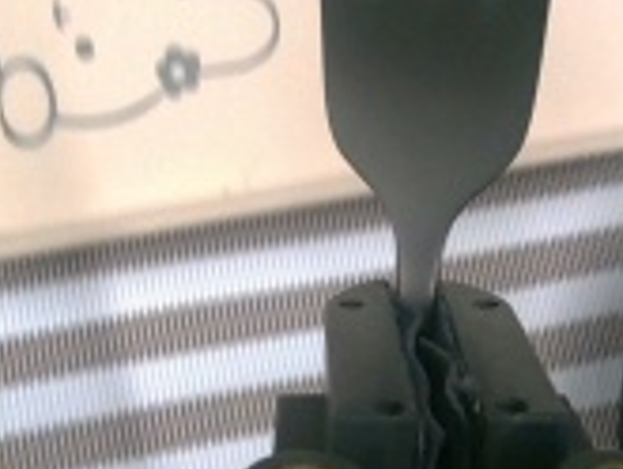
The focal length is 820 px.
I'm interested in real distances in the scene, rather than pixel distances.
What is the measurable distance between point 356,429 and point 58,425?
138 mm

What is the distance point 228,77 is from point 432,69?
125 millimetres

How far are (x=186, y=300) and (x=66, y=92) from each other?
6.0 cm

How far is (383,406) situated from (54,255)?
5.60 inches

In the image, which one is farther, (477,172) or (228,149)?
(228,149)

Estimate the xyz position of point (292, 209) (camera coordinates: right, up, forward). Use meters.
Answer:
(-0.005, 0.006, 0.211)

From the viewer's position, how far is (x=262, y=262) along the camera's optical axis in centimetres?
20.7

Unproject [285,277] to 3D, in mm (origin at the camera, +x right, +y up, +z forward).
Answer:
(-7, -11, 207)

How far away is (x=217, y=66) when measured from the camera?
8.45 inches

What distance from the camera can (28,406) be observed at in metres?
0.194

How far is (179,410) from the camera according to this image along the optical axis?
0.650 feet

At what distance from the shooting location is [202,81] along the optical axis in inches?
8.40

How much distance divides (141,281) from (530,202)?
0.104 m

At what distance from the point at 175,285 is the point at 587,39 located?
0.130m

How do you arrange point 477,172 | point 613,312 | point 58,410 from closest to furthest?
point 477,172 < point 58,410 < point 613,312

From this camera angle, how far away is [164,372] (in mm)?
199

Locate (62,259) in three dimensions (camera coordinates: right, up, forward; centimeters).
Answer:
(-6.0, -0.6, 20.1)

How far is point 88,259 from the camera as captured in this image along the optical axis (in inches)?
7.96

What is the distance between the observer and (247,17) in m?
0.218

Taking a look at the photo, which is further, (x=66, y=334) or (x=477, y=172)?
(x=66, y=334)

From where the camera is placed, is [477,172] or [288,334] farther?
[288,334]

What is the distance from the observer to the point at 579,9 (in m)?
0.230

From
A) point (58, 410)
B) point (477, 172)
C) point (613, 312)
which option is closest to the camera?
point (477, 172)
